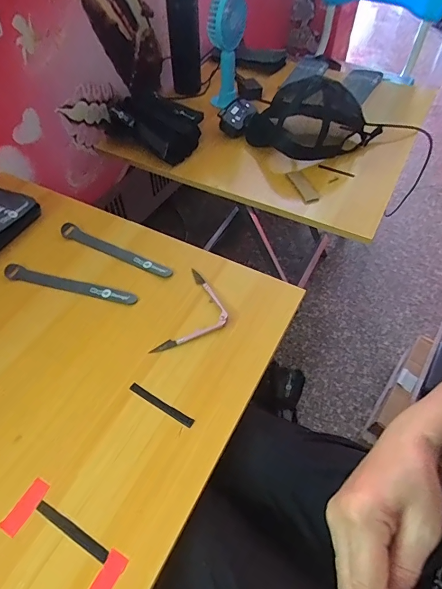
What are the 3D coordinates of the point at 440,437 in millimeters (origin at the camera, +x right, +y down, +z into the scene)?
(172, 112, 296)

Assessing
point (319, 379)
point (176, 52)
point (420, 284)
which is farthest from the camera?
point (420, 284)

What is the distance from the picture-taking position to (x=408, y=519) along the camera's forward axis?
256mm

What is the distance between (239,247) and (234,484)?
1013 mm

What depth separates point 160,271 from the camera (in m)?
0.540

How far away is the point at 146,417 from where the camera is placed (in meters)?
0.418

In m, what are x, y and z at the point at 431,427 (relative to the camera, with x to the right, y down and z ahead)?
(0.168, 0.106, 0.301)

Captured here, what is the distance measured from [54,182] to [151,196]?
0.563m

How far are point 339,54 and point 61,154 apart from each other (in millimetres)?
1105

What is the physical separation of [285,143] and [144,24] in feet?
1.415

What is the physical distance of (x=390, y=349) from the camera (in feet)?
3.669

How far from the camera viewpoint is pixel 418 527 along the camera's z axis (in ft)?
0.826

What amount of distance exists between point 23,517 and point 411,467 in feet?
1.137

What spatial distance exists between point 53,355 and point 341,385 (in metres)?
0.808

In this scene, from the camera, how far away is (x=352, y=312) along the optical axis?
120.8 cm

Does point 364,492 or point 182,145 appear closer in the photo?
point 364,492

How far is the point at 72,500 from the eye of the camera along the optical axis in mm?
369

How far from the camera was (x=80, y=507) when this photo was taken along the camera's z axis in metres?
0.365

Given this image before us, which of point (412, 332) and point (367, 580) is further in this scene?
point (412, 332)

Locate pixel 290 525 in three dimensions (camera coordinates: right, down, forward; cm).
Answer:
(7.3, 24.3, 39.8)

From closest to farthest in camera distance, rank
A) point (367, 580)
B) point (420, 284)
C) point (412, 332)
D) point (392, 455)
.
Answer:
1. point (367, 580)
2. point (392, 455)
3. point (412, 332)
4. point (420, 284)

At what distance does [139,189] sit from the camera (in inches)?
52.36

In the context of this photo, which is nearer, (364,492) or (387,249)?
(364,492)
